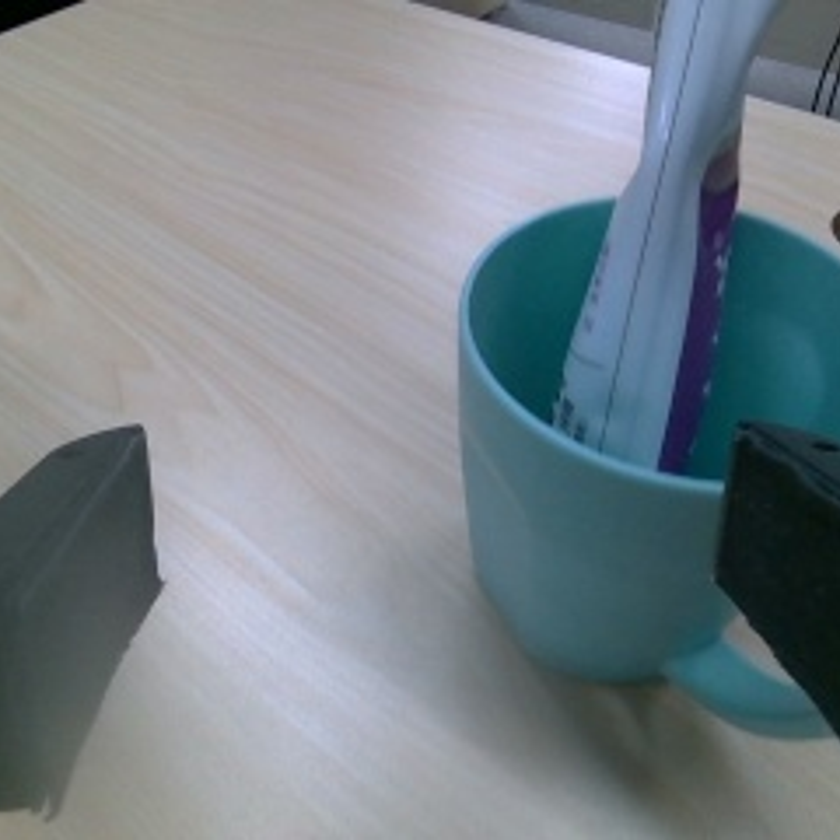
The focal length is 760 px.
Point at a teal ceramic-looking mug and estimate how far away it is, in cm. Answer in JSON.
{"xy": [610, 526], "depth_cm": 14.1}
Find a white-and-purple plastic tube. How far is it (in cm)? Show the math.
Pixel: (659, 264)
Edges: (613, 210), (729, 239)
Span in the image = sqrt((729 - 613)^2 + (239 - 210)^2) = 120 px
Real span: about 2.6 cm
Depth = focal length * real span / span in the image = 760 * 2.6 / 120 = 16.5 cm
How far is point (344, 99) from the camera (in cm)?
43.8
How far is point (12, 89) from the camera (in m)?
0.48
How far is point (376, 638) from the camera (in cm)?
21.8
